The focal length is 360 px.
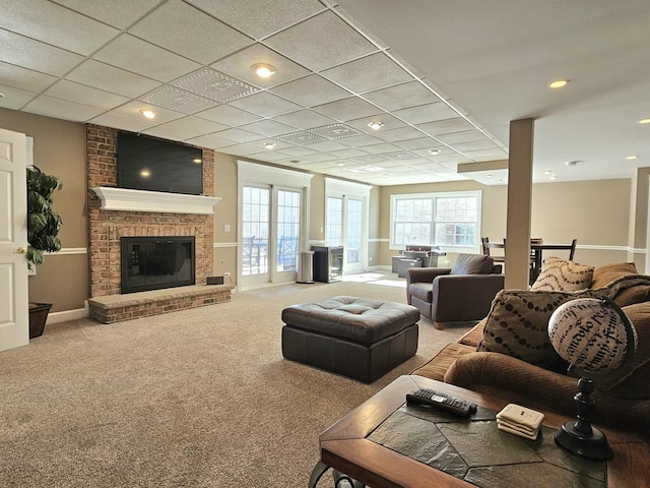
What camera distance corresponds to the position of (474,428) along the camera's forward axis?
119cm

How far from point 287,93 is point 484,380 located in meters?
3.04

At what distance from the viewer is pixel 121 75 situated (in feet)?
10.3

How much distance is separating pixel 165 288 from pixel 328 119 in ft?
11.3

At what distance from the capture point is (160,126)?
15.5 feet

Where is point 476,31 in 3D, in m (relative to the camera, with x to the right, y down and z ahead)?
(0.86, -1.21, 2.05)

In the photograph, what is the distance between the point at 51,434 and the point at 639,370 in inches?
111

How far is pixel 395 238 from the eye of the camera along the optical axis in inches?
409

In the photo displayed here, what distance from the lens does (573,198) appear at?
8055 millimetres

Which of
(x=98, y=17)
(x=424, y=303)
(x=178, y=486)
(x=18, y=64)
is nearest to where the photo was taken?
(x=178, y=486)

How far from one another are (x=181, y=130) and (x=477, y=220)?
7103mm

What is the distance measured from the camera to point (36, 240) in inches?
149

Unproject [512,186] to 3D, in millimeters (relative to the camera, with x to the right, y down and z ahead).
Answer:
(1937, -593, 3738)

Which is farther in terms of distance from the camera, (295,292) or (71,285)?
(295,292)

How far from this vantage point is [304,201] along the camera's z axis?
8.02m

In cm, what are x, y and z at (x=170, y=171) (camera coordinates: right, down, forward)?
(-233, -109, 544)

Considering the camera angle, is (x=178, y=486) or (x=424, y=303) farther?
(x=424, y=303)

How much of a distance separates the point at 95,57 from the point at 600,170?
798 cm

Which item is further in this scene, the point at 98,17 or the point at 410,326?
the point at 410,326

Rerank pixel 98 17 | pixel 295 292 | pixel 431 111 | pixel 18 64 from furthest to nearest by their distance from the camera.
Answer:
pixel 295 292 → pixel 431 111 → pixel 18 64 → pixel 98 17

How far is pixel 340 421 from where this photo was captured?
1.25 m

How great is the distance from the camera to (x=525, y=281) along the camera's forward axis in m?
3.74

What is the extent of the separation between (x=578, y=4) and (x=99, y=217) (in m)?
5.25
